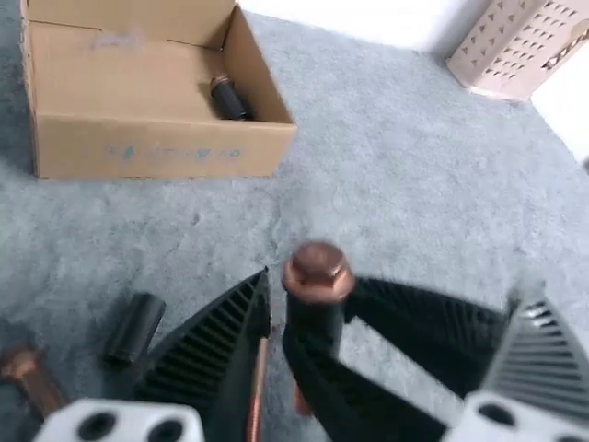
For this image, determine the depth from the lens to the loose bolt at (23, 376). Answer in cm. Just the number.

17.4

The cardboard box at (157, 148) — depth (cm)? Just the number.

24.5

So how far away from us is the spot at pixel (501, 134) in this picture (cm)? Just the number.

52.2

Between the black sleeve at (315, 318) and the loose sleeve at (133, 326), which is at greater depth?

loose sleeve

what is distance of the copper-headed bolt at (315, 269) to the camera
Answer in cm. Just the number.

10.9

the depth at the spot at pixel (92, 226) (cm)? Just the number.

23.3

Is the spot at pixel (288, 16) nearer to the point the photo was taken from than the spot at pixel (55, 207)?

no

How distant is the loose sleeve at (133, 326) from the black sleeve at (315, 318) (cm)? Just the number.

12.2

